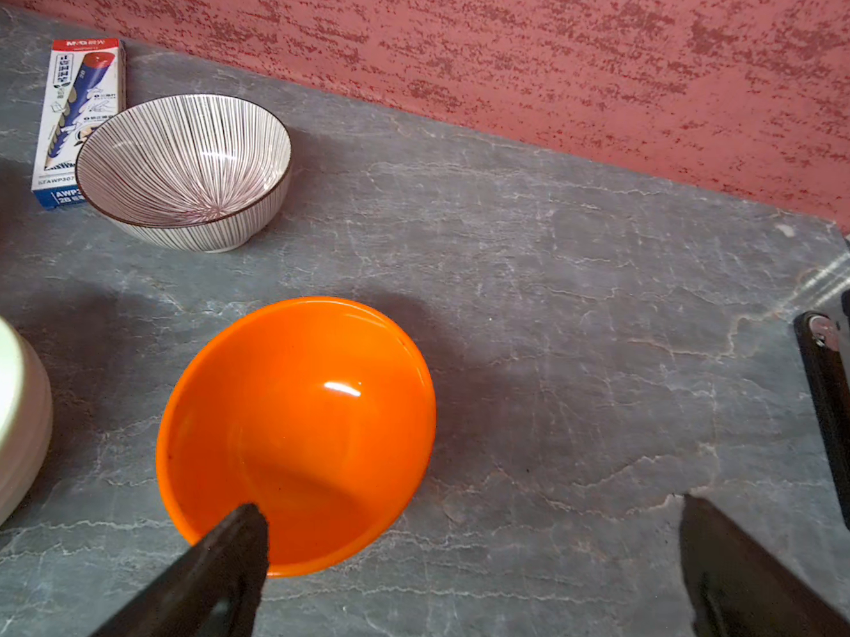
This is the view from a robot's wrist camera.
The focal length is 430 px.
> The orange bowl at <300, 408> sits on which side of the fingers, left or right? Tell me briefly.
The orange bowl at <300, 408> lies to the gripper's left.
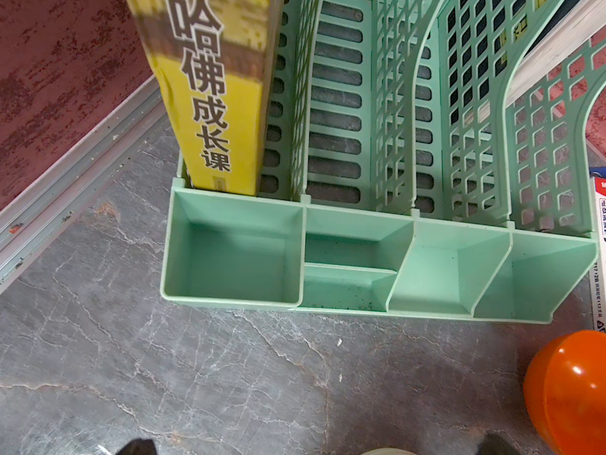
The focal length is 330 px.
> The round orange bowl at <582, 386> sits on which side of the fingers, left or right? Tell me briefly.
The round orange bowl at <582, 386> lies to the gripper's right.
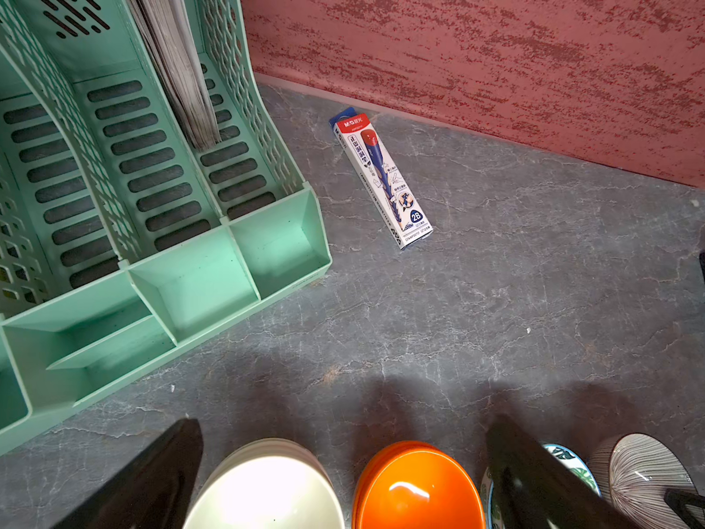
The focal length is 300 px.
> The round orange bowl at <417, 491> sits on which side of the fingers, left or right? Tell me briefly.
The round orange bowl at <417, 491> lies to the gripper's right.
